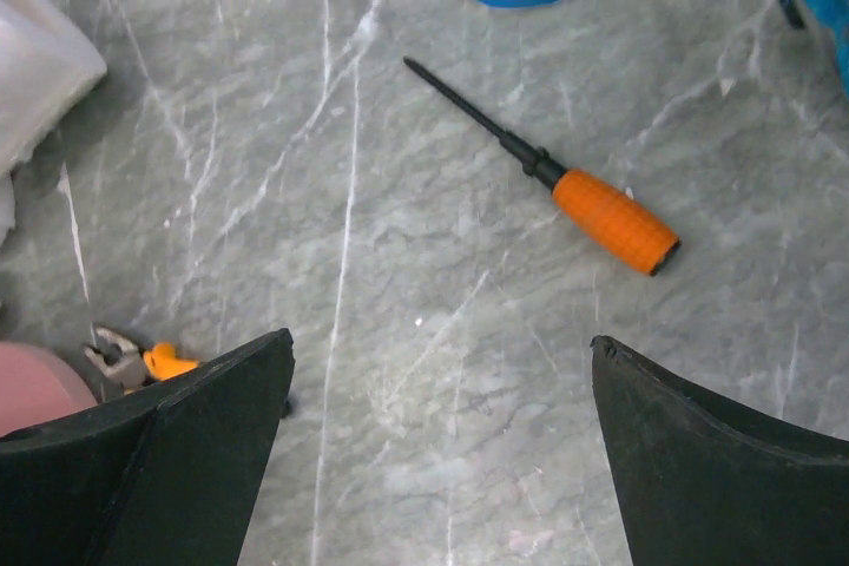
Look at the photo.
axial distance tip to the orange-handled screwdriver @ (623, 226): 9.1 centimetres.
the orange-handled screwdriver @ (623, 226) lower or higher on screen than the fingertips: Higher.
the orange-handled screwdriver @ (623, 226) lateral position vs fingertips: Right: 8.3 centimetres.
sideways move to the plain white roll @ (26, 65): Left: 23.8 centimetres.
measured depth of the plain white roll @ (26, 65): 28.5 centimetres.
